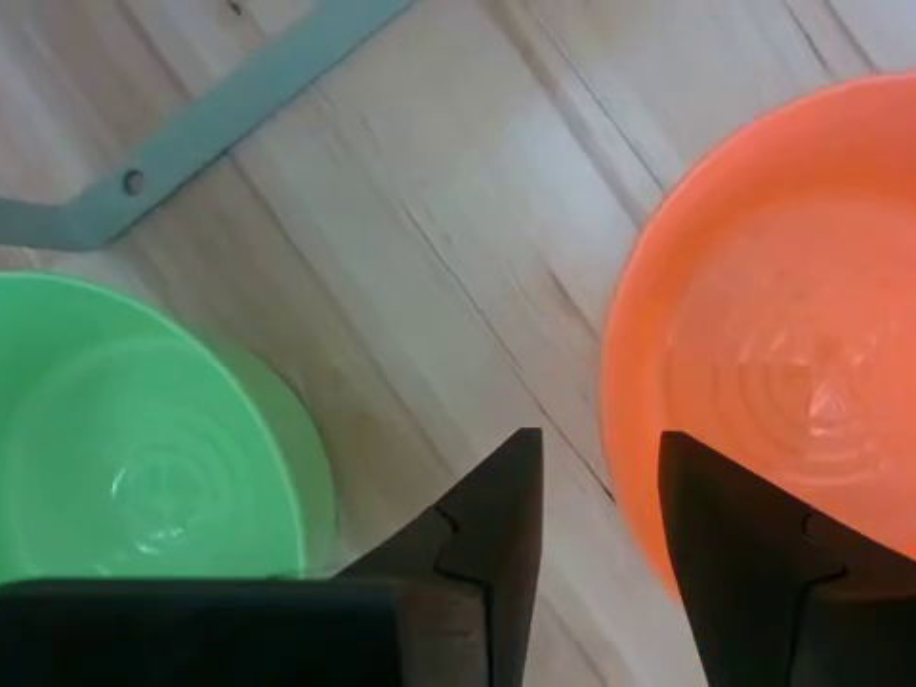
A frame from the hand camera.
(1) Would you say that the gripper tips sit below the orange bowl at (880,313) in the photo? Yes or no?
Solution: Yes.
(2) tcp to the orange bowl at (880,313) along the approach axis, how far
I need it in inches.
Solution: 2.1 inches.
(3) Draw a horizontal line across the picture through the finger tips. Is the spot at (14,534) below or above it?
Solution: Below.
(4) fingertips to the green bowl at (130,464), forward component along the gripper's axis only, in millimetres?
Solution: 54 millimetres.
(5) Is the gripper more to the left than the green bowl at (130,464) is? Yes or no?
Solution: No.
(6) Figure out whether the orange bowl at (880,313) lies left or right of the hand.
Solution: Right.
